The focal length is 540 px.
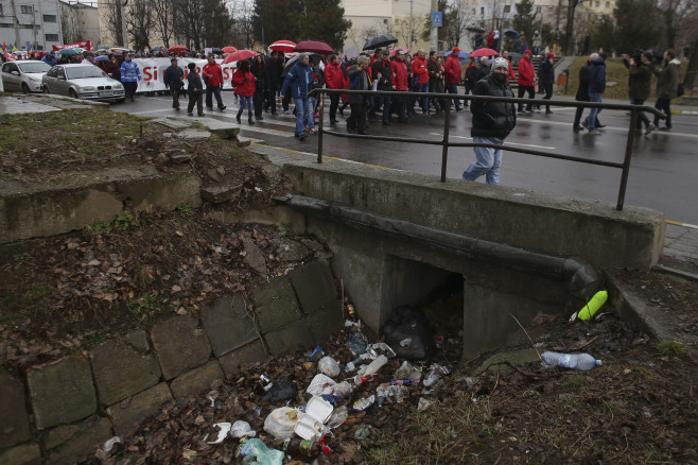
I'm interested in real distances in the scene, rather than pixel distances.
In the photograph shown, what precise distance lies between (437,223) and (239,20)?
62096mm

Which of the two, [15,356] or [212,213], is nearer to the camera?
[15,356]

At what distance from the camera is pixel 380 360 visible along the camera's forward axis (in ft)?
19.4

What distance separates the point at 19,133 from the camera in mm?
6516

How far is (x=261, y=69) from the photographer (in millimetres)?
15914

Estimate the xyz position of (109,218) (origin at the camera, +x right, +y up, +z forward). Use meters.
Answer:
(-2.43, 0.15, 5.44)

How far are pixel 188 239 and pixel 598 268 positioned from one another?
410 cm

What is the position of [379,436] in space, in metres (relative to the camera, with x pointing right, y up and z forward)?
(0.24, -1.63, 4.29)

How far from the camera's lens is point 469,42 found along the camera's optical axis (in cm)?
6900

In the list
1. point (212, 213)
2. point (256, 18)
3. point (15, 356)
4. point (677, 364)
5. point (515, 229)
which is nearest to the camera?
point (677, 364)

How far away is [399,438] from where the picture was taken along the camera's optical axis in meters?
3.78

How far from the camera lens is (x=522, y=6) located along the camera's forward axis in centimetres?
5438

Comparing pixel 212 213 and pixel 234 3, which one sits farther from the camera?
pixel 234 3

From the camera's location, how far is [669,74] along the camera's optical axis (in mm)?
13195

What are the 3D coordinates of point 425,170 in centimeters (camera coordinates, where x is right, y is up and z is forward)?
(127, 103, 884)

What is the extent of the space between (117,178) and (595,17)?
216 feet

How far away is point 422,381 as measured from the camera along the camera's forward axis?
548cm

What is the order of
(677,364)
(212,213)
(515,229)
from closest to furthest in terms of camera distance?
(677,364)
(515,229)
(212,213)

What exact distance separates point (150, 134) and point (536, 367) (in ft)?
18.1

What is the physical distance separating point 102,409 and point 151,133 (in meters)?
3.81

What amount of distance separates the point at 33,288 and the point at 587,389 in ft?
14.7

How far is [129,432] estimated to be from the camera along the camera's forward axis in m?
4.61

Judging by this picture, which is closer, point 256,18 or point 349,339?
point 349,339
